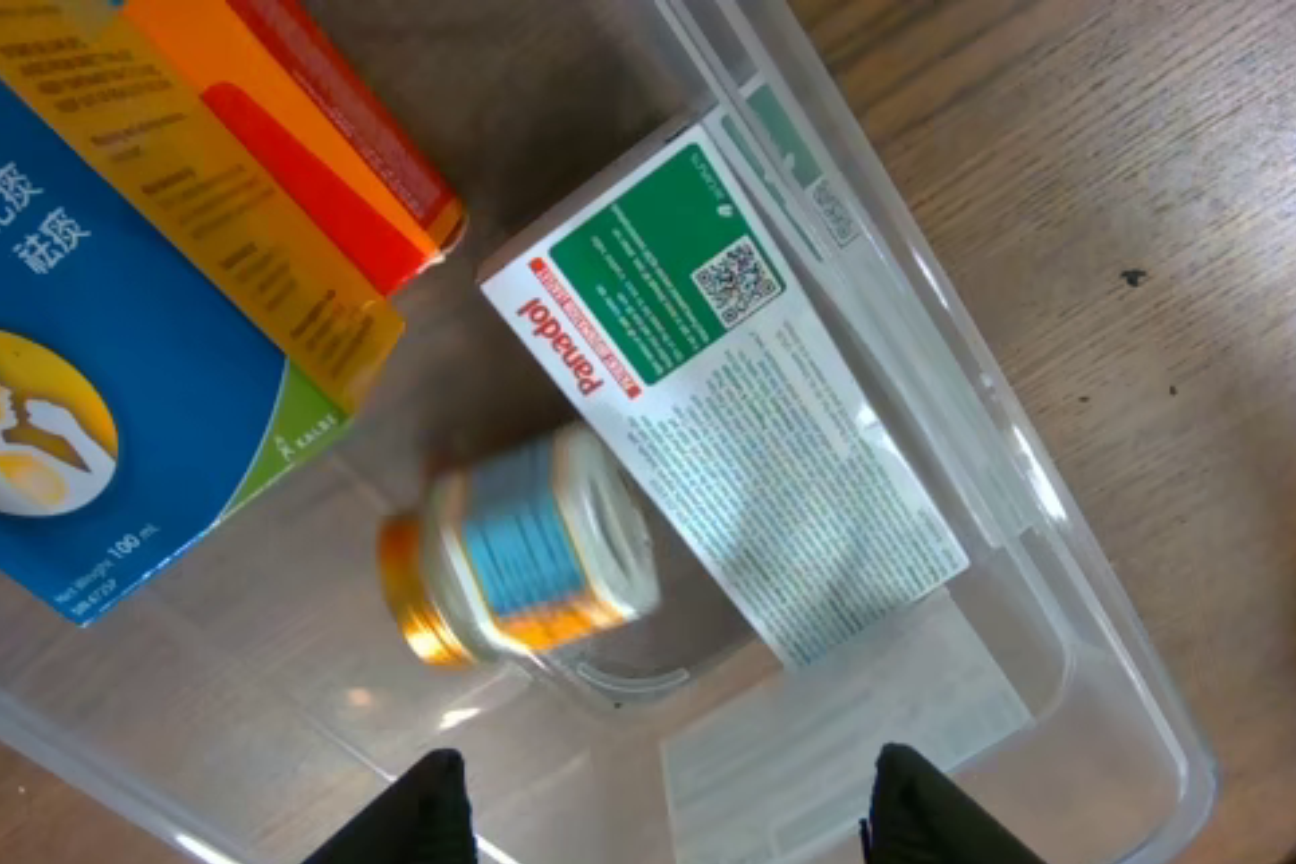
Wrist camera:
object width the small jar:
6.0 centimetres
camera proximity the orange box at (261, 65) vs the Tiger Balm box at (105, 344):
The Tiger Balm box
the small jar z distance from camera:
18.7 centimetres
